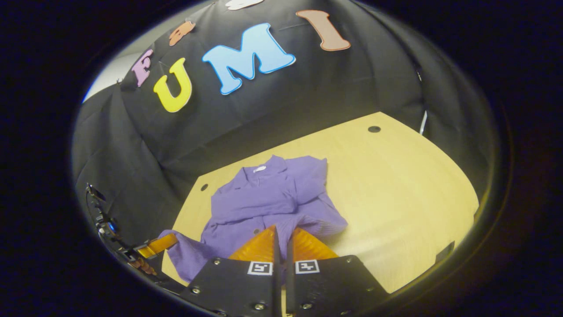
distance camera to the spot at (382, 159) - 0.34 meters
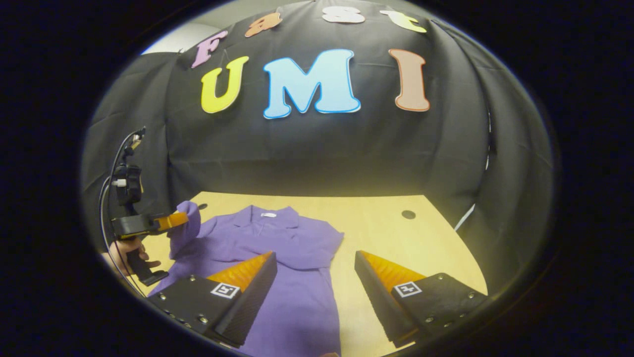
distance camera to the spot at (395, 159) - 0.53 meters
